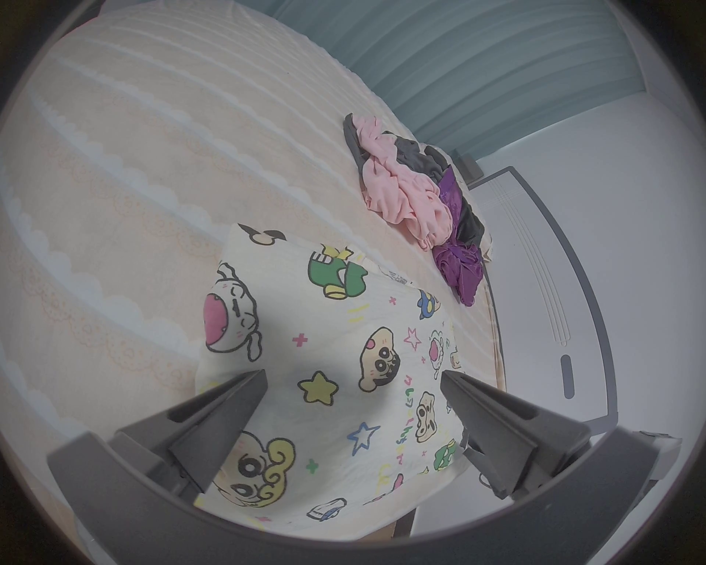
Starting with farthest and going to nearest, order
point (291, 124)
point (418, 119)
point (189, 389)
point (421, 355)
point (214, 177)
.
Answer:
point (418, 119) > point (291, 124) > point (421, 355) > point (214, 177) > point (189, 389)

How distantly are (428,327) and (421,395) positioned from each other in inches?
3.01

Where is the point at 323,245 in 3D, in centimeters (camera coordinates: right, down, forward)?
(-2.5, -3.3, 16.8)

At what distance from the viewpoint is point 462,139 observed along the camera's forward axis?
3.733 feet

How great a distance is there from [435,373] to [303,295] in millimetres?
169

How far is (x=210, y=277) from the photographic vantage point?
105 millimetres

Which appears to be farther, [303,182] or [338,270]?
[303,182]

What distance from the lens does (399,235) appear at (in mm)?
301

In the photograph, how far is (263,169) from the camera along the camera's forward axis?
6.08 inches

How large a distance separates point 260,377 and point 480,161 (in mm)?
1844

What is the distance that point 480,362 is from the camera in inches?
17.78

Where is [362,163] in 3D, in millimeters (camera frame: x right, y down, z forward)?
(16, -198, 285)

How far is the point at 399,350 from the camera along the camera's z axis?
0.496 feet

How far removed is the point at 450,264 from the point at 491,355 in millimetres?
491

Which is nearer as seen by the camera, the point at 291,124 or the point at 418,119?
the point at 291,124

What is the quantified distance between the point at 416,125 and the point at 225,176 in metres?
1.512

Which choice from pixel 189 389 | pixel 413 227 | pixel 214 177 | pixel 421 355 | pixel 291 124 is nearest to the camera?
pixel 189 389

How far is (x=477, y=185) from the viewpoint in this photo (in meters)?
1.084

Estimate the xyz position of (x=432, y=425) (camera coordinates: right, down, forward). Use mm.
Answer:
(81, 144, 157)

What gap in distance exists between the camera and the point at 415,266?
31.0 cm

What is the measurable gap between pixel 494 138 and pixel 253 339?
73.11 inches

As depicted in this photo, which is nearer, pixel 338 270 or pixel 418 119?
pixel 338 270

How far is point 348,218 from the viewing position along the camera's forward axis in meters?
0.221
